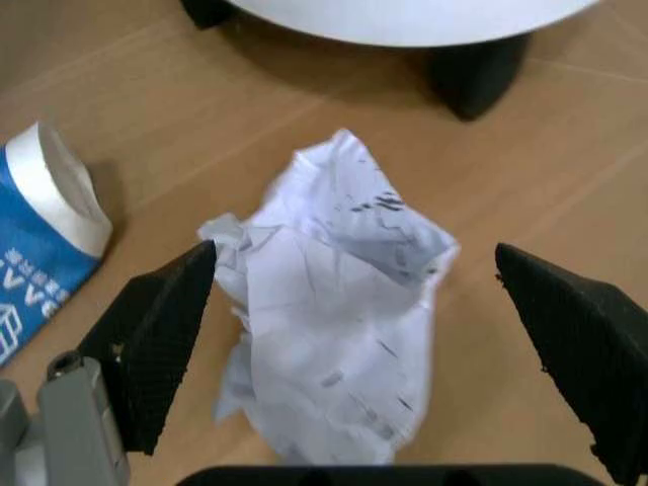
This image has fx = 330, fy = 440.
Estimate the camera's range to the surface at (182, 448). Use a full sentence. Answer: The scene depth at the surface at (182, 448) is 16.9 centimetres.
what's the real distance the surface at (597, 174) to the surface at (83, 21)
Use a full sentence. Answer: The straight-line distance between the surface at (597, 174) and the surface at (83, 21) is 43.3 centimetres.
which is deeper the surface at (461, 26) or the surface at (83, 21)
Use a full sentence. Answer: For the surface at (461, 26) versus the surface at (83, 21), the deeper object is the surface at (83, 21).
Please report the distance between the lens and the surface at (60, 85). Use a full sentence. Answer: The surface at (60, 85) sits 26.8 centimetres from the camera.
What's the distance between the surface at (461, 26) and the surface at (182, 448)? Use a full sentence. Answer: The real-world distance between the surface at (461, 26) and the surface at (182, 448) is approximately 21.5 centimetres.
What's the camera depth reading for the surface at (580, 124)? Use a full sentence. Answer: The range from the camera to the surface at (580, 124) is 24.1 centimetres.
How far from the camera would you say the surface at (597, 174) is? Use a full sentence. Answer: The z-distance from the camera to the surface at (597, 174) is 22.7 centimetres.
